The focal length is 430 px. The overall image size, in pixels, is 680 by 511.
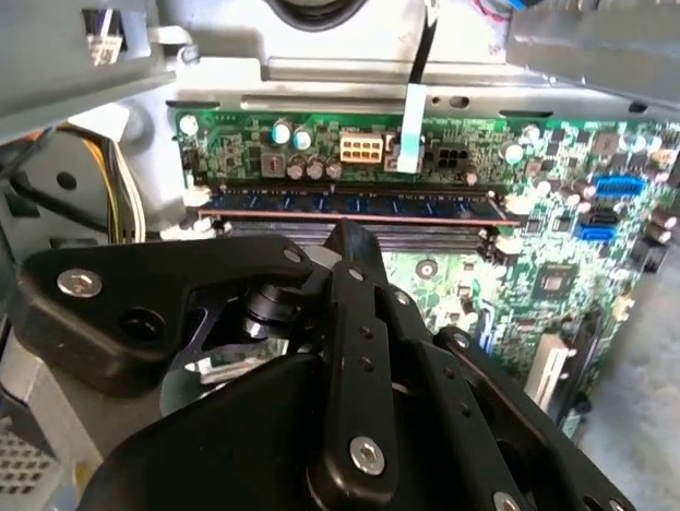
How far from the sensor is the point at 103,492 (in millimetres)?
50

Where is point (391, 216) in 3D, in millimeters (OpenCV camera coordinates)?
(21, -16, 180)

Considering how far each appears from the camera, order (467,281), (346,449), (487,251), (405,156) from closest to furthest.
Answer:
(346,449) < (405,156) < (487,251) < (467,281)

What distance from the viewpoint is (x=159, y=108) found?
20.3cm

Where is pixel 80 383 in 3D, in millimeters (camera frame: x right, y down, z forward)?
(-40, 20, 65)

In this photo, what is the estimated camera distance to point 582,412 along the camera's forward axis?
0.907 feet

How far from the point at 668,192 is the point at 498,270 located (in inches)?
3.51

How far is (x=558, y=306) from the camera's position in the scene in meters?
0.247

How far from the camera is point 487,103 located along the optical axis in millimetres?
202

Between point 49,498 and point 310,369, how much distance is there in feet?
0.350

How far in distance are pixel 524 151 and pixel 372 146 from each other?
7.4cm

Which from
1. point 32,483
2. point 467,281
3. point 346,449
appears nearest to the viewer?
point 346,449

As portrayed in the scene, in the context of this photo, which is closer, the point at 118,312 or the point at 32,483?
the point at 118,312

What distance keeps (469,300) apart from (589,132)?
103 mm

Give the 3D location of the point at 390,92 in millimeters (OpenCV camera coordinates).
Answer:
(23, -76, 200)

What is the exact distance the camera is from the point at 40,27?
0.108m

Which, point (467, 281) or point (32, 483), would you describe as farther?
point (467, 281)

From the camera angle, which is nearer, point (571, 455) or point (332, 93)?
point (571, 455)

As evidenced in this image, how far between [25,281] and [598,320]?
26.7 cm

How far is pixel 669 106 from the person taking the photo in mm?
101

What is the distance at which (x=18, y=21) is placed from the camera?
0.329 feet

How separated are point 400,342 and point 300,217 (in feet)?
0.323

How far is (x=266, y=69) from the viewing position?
0.650 feet
